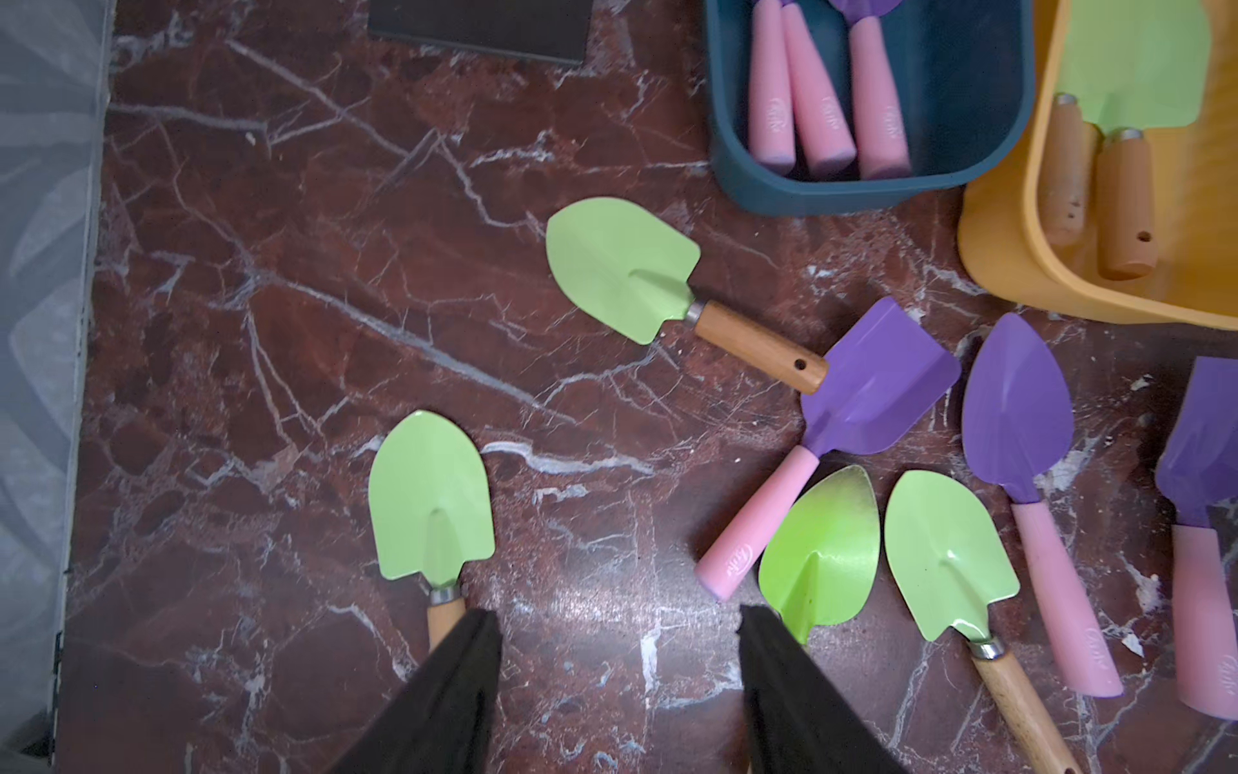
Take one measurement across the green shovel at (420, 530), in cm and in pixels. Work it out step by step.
Actual size ≈ 7.3 cm
Opposite edges: (374, 537), (492, 520)
Size in pixels = √((492 − 374)² + (537 − 520)²) = 119 px
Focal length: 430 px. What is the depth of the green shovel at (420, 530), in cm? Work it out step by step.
Depth = focal length × actual size ÷ size in pixels = 430 × 7.3 ÷ 119 = 26.4 cm
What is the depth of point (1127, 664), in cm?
28.6
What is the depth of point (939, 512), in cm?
28.0
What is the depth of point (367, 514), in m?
0.287
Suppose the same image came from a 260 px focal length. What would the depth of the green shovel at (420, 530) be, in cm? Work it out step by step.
Depth = focal length × actual size ÷ size in pixels = 260 × 7.3 ÷ 119 = 15.9 cm
